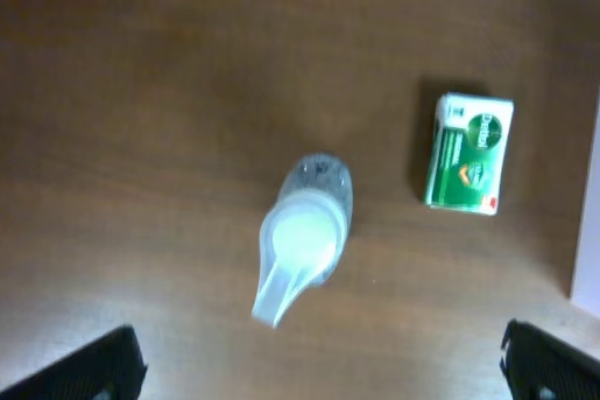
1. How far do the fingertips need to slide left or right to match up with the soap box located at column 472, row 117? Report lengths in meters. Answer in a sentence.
The TCP must translate sideways to align with the soap box located at column 472, row 117, by 0.112 meters right.
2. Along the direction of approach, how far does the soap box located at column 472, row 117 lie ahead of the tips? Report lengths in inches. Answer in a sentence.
In the pointing direction, the distance still to close between the jaws and the soap box located at column 472, row 117 is 8.7 inches.
